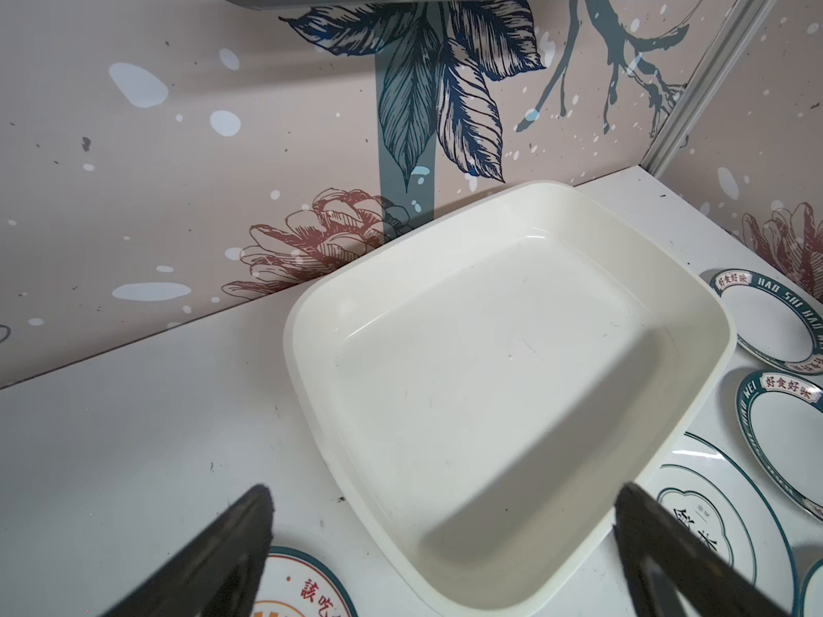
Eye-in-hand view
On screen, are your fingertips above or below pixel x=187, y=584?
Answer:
above
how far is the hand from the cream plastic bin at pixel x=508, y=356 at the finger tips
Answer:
35.3 cm
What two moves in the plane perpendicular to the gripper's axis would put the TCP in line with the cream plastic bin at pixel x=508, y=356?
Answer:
8.7 cm right; 16.6 cm down
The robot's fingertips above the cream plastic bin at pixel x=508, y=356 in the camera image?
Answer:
no
